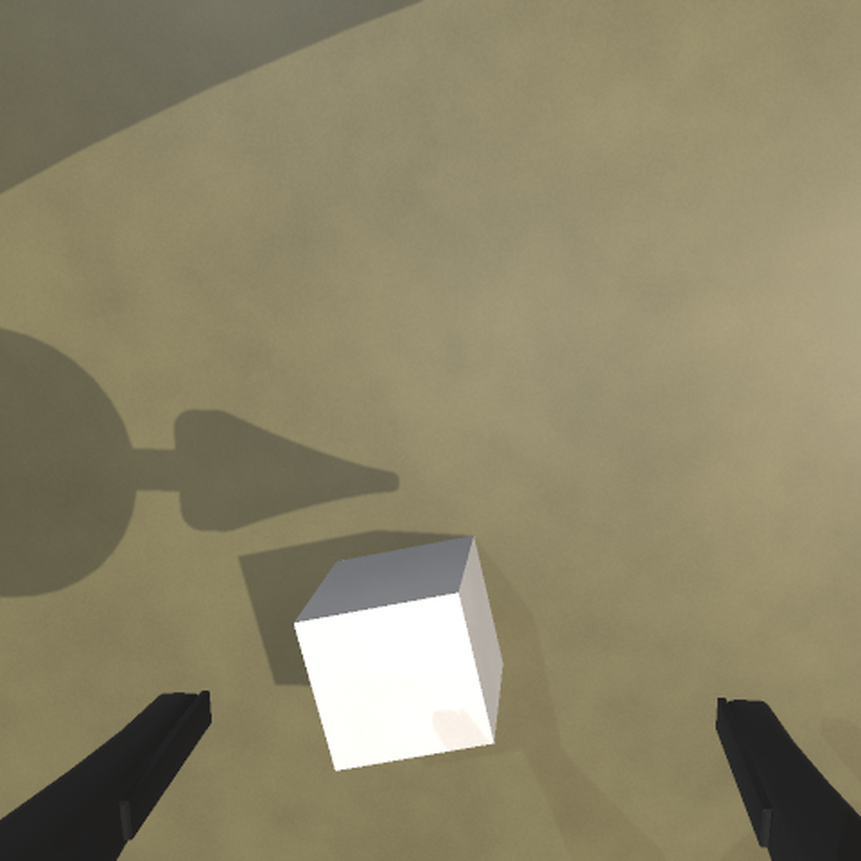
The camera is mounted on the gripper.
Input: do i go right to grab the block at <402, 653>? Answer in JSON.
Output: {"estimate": false}
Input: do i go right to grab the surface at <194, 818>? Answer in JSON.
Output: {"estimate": false}
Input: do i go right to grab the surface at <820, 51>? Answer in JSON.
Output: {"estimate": true}
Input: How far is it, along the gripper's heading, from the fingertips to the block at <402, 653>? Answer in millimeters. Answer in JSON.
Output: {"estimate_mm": 74}
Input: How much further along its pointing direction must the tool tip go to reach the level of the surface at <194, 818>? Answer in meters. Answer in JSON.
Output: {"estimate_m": 0.117}
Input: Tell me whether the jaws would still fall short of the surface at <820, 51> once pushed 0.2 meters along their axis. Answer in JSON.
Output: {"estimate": false}
